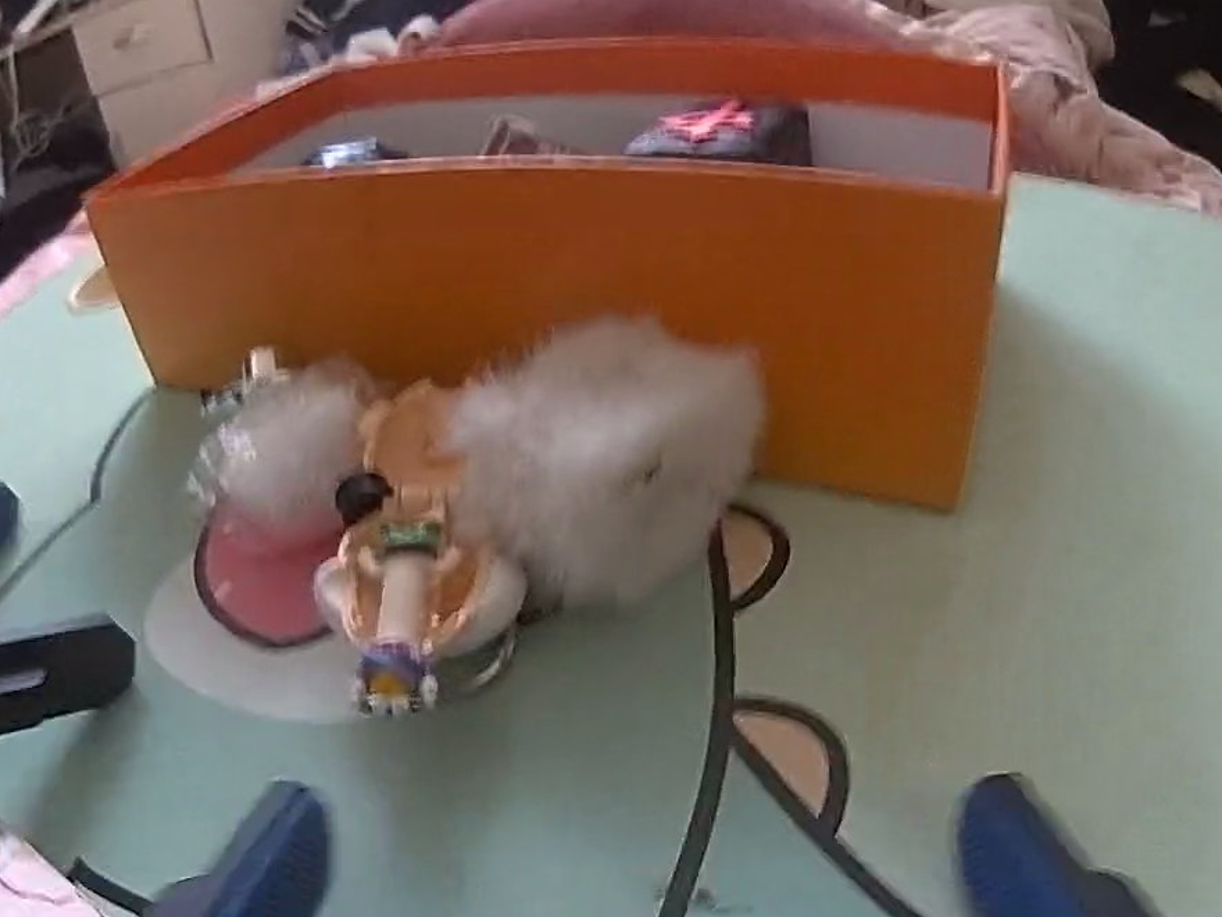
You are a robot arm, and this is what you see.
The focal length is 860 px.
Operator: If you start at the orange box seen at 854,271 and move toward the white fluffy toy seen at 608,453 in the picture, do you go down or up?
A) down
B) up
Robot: A
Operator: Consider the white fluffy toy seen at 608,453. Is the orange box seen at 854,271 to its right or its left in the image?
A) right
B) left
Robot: A
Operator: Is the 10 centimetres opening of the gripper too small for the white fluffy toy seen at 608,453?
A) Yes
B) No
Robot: B
